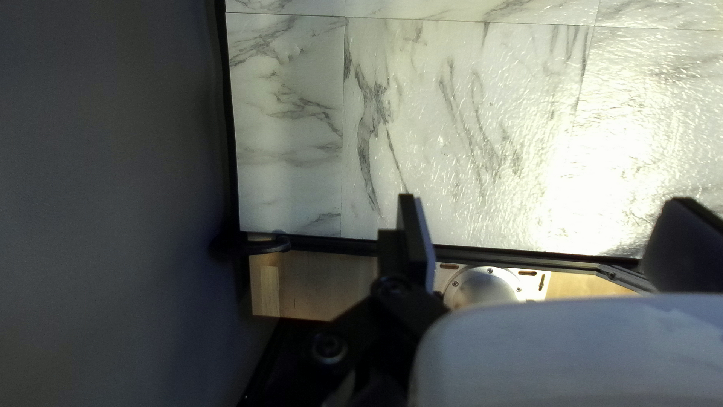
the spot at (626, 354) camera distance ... 6.7cm.
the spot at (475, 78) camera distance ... 53.0cm.
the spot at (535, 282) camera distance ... 62.6cm.
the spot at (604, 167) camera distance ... 55.7cm.
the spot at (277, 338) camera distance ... 89.9cm.
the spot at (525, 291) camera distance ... 63.3cm.
